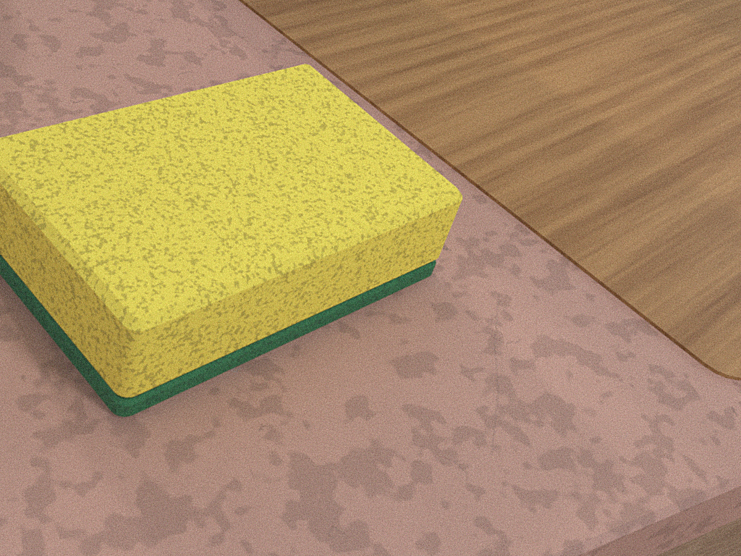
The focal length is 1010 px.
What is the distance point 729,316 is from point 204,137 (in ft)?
0.571

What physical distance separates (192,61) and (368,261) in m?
0.127

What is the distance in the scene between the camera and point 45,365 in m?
0.239

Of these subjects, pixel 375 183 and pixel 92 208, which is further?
pixel 375 183

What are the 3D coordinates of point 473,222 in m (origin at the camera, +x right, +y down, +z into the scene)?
(0.033, -0.018, 0.326)

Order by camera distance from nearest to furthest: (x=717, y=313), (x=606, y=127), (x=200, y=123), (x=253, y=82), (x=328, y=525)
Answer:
(x=328, y=525)
(x=200, y=123)
(x=253, y=82)
(x=717, y=313)
(x=606, y=127)

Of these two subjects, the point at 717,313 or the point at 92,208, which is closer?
the point at 92,208

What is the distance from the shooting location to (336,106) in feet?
0.968

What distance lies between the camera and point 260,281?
0.235 meters

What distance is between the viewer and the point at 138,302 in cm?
21.8

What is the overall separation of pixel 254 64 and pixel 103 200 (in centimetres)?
13.7

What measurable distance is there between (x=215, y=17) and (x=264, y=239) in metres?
0.164

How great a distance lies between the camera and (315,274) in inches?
9.85

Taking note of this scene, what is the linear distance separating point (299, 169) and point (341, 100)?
4.0 cm

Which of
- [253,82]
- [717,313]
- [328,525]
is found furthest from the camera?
[717,313]

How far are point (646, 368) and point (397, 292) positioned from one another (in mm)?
76

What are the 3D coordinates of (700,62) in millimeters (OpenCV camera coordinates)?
(149, -97, 458)

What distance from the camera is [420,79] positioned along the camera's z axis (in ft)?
1.251

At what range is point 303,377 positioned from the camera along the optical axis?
258 mm

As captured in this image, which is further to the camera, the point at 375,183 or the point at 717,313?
the point at 717,313

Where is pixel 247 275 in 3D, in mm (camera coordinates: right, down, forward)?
(-28, -1, 233)

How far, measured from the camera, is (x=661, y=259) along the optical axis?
1.100 ft

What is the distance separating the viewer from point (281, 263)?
239 millimetres
